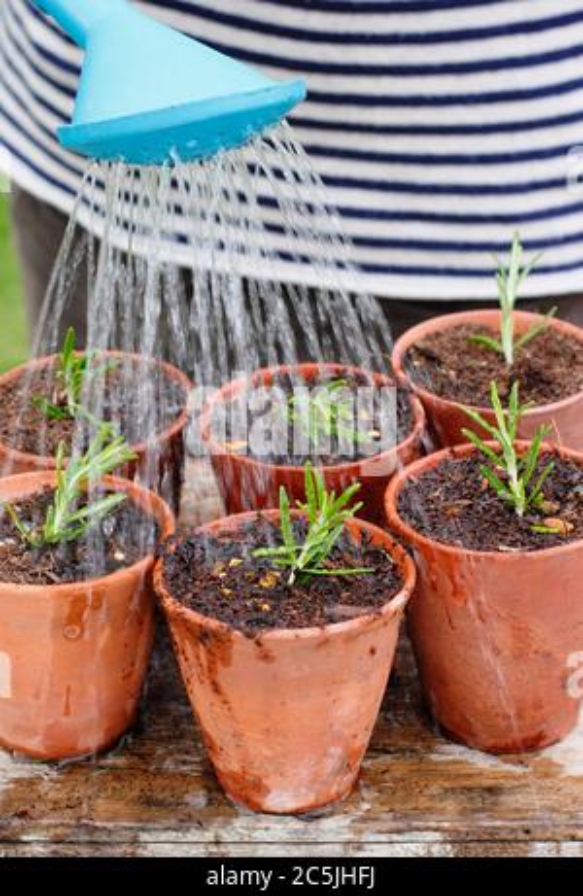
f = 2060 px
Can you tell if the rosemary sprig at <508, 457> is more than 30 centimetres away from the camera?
yes
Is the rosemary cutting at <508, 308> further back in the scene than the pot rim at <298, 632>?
yes
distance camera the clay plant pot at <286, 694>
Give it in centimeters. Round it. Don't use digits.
eighty-one centimetres
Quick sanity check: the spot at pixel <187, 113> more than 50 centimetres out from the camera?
yes
